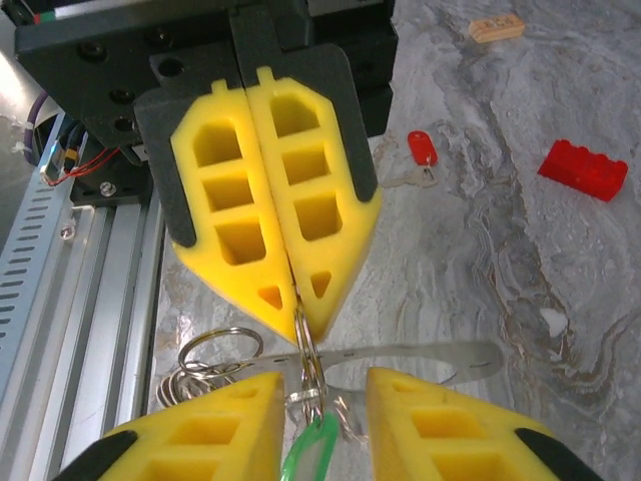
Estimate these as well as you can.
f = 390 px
jaw tips to the red key forward along the approach axis: 314 mm
gripper lateral delta to the red key: 97 mm right
